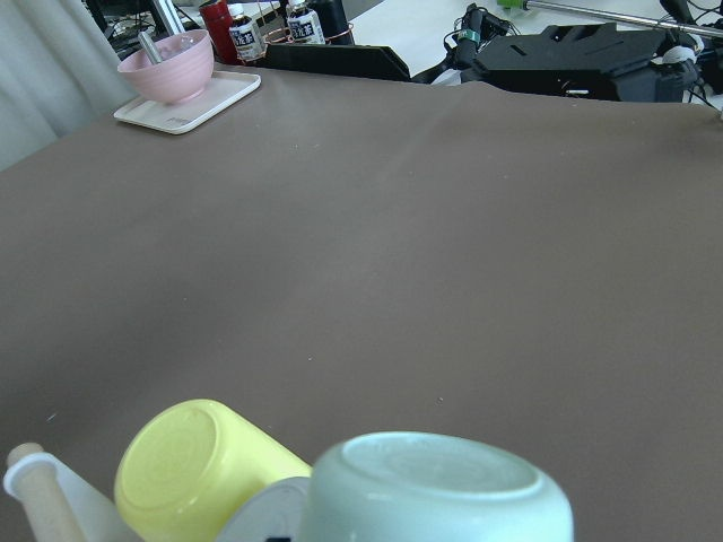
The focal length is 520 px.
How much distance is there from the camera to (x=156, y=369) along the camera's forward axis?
1.625 ft

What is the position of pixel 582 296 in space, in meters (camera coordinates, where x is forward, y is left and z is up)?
(0.421, -0.177, -0.022)

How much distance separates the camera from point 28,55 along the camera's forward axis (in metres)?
1.530

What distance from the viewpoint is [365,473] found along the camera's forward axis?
13.1cm

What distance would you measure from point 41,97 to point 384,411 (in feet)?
5.422

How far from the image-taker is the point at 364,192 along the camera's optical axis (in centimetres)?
63.1

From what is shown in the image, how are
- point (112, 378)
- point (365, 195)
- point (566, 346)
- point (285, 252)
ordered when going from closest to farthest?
point (566, 346), point (112, 378), point (285, 252), point (365, 195)

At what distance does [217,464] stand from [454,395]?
0.219 meters

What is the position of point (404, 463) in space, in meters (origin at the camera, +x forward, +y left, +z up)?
(0.141, -0.011, -0.052)

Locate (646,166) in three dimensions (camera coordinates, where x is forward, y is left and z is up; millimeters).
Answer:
(520, -283, 103)

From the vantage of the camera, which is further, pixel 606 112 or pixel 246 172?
pixel 246 172

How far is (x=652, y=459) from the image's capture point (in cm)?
31.4

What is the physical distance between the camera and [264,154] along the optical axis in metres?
0.789

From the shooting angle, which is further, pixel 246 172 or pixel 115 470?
pixel 246 172

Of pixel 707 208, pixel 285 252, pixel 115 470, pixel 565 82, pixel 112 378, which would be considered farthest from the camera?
pixel 565 82

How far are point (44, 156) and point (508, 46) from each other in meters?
0.930

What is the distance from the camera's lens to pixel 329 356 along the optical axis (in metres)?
0.448

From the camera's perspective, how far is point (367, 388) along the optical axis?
0.411 meters

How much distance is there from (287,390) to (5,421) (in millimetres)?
292

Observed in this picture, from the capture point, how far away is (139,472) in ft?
0.693

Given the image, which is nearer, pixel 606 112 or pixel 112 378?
pixel 112 378

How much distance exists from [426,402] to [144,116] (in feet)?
3.062

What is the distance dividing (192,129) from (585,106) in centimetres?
66.6
